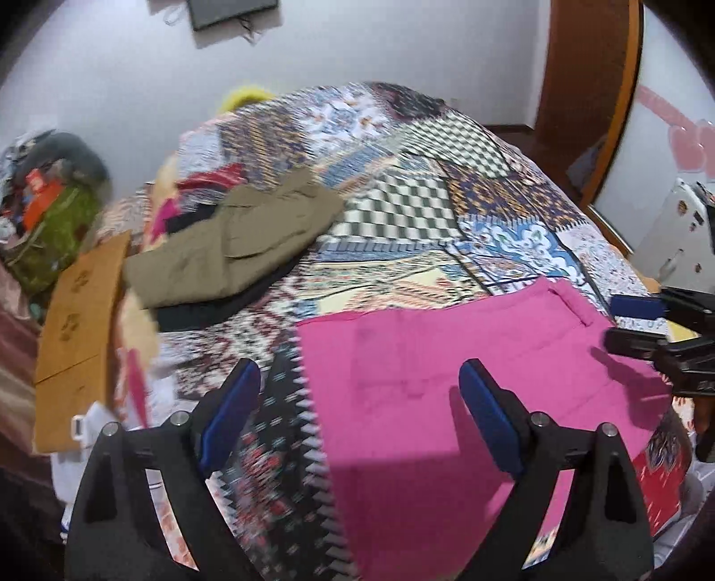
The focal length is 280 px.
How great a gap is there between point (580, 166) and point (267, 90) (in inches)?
73.78

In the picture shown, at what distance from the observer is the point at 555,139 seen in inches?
59.98

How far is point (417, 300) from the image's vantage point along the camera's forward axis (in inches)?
9.10

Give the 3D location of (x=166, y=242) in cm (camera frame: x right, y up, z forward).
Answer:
(-32.4, 7.6, 37.7)

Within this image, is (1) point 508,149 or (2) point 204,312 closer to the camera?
(2) point 204,312

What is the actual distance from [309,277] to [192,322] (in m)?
0.194

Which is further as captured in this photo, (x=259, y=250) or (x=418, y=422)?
(x=259, y=250)

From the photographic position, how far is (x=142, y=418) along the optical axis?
0.769 ft

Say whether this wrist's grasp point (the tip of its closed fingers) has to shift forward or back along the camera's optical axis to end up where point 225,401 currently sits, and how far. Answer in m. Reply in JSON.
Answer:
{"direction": "back", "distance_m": 0.053}

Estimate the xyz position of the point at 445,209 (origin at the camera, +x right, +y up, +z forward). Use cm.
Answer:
(11.5, 10.3, 34.1)

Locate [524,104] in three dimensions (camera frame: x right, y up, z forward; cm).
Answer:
(139.7, 154.5, 160.8)

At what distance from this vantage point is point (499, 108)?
1.598 meters

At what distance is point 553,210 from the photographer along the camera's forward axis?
383 millimetres

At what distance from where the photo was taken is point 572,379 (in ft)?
0.447

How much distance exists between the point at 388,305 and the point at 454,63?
184.2 cm

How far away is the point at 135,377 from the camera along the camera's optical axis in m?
0.253

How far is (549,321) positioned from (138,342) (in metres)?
0.463

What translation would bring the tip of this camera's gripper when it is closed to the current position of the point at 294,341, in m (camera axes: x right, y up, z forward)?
(-0.054, -0.011, 0.096)

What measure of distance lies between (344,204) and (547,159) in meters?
2.003

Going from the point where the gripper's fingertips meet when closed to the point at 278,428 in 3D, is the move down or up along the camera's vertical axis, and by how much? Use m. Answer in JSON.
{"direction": "down", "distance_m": 0.070}

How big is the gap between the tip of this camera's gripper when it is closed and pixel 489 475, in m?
0.097

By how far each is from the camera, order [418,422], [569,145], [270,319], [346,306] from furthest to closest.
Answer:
[569,145] → [270,319] → [346,306] → [418,422]

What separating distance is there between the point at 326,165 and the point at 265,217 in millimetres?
187

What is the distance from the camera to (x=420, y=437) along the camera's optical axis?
13.2 cm

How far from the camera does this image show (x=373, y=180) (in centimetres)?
32.6

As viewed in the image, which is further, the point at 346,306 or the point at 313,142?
the point at 313,142

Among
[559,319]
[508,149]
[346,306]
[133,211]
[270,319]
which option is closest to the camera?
[559,319]
